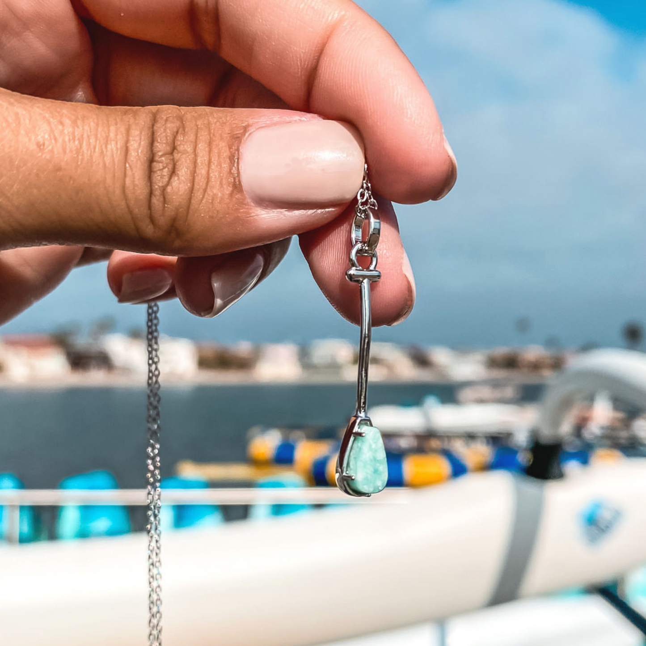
**Question:** Using depth, how far is the green gemstone at [366, 462] from the pendant at [360, 428]? (in inches) Digits only.
**Answer:** 0.2

**Question:** How long is it, the pendant? (in inches) Digits only.
**Answer:** 1.6

**Question:** what depth is the pendant at
(in inches) Digits only.
**Answer:** 4.8

